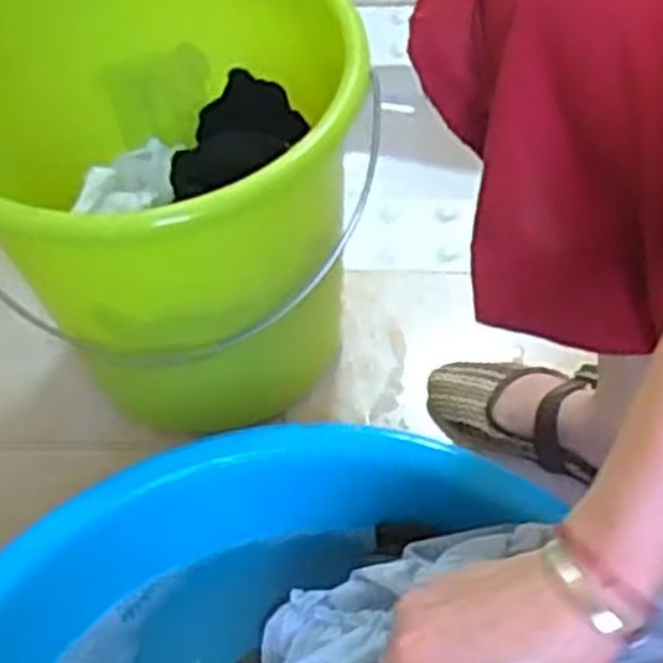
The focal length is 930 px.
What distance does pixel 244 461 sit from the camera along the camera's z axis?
64.2 cm

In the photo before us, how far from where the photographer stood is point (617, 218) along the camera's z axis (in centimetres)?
52.5

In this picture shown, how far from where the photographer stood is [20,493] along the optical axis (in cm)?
84.2

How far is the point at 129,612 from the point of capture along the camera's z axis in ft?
2.187

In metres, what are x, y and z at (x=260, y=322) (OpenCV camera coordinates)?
(-0.052, -0.005, 0.717)

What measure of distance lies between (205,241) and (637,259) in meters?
0.270

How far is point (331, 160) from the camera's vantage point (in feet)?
2.094

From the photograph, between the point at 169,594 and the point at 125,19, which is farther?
the point at 125,19

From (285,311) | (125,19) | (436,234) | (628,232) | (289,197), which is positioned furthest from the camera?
(436,234)

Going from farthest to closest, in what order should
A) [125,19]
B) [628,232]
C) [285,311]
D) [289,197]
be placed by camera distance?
1. [125,19]
2. [285,311]
3. [289,197]
4. [628,232]

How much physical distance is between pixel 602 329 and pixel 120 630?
39.5 cm

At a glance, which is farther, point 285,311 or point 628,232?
point 285,311

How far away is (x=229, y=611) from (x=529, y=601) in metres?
0.368

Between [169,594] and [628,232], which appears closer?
[628,232]

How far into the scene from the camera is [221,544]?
67.7 centimetres

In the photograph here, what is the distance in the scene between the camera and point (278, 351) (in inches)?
30.40

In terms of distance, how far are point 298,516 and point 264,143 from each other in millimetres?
294

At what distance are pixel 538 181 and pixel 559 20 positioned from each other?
0.083m

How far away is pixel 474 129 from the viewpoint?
55.8 cm

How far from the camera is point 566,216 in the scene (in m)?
0.524

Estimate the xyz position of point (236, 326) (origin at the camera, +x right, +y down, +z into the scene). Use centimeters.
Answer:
(-7.0, -0.2, 71.5)

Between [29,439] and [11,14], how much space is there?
34.6cm

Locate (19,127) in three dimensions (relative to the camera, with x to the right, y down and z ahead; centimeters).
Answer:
(-25.6, -16.5, 83.9)
